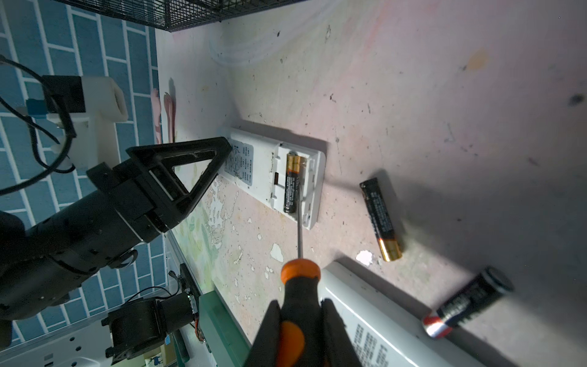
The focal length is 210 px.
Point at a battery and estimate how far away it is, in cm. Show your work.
Location: (488, 287)
Endpoints: (425, 330), (505, 275)
Span in pixels = √((505 − 425)² + (330 − 275)²) = 97 px
Actual span ≈ 4.2 cm
Distance from the camera = focal length × actual span / span in pixels = 210 × 4.2 / 97 = 9.1 cm
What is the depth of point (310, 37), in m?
0.142
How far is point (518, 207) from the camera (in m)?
0.080
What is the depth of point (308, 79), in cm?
14.8
